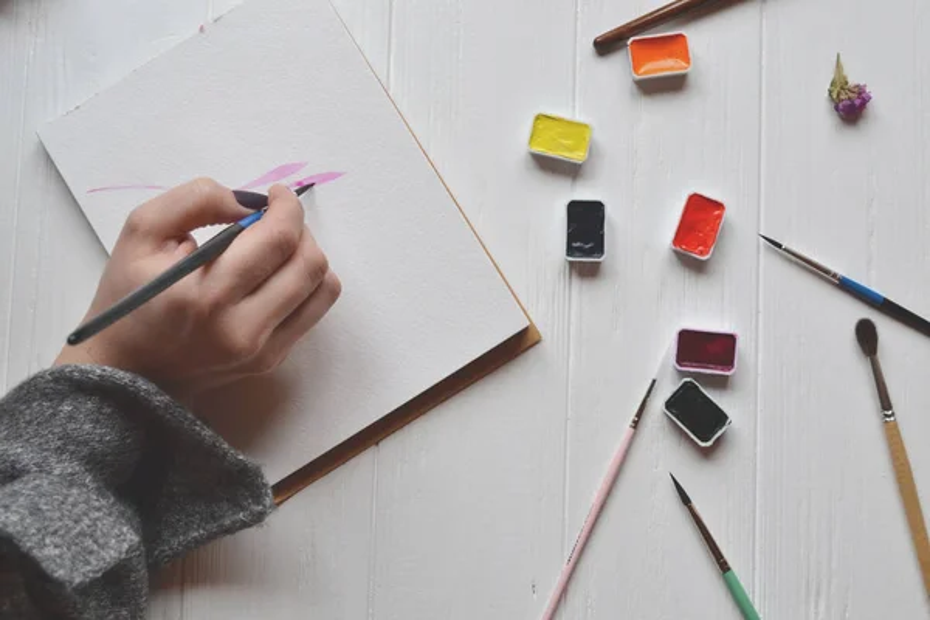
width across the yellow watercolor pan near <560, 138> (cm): 1.9
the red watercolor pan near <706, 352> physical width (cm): 1.9
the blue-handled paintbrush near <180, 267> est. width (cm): 0.7
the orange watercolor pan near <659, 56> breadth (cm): 2.0
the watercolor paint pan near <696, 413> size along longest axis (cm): 3.1
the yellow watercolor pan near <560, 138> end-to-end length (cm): 2.8
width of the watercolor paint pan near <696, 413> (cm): 2.0
